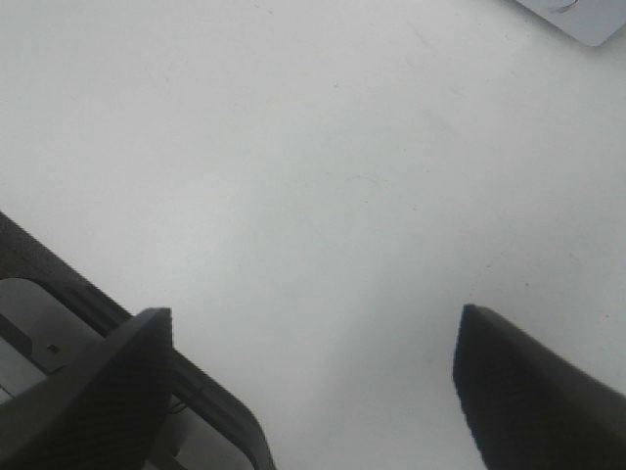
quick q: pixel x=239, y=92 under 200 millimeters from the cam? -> no
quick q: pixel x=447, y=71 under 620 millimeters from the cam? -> yes
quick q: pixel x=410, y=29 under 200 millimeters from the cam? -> no
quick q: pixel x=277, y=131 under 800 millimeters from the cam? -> yes
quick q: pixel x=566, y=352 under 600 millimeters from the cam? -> yes
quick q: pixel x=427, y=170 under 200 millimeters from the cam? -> no
